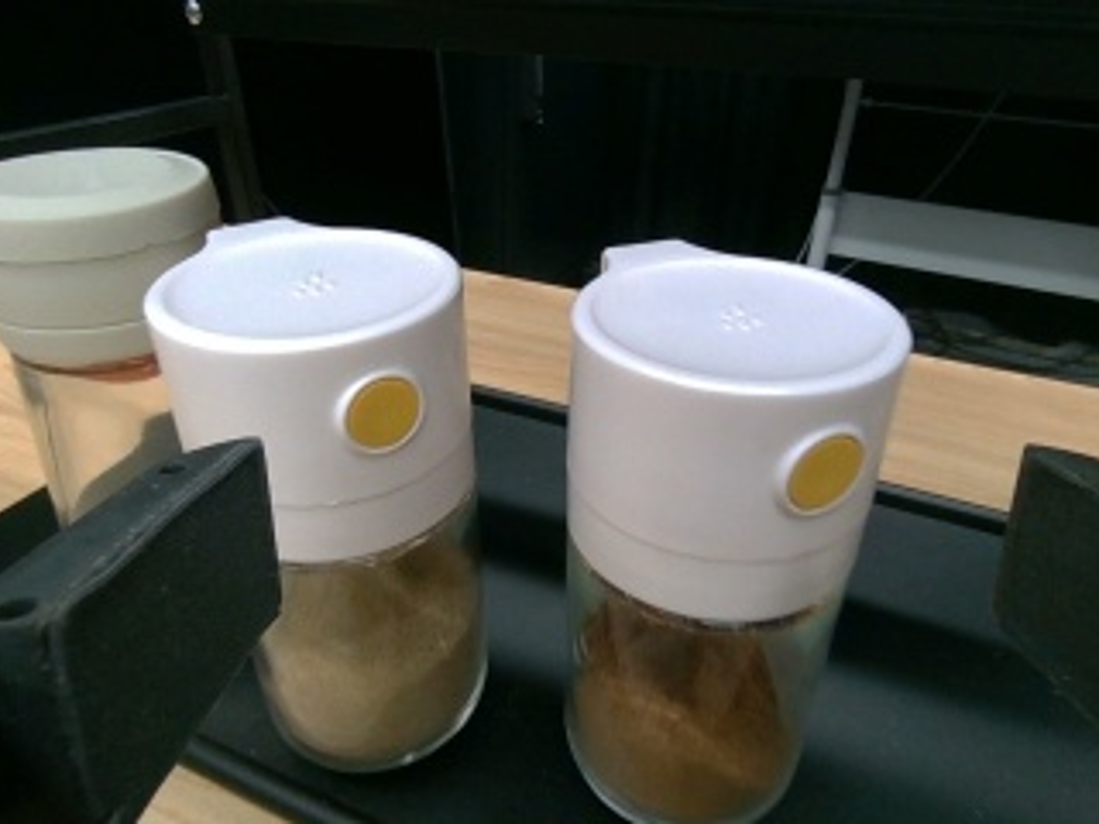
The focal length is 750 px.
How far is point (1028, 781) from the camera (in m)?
0.20
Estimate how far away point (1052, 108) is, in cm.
151.5
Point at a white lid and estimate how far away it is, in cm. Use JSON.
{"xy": [740, 351], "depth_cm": 12.2}
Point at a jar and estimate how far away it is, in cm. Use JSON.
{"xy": [66, 224], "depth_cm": 15.5}
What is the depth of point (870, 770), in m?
0.20
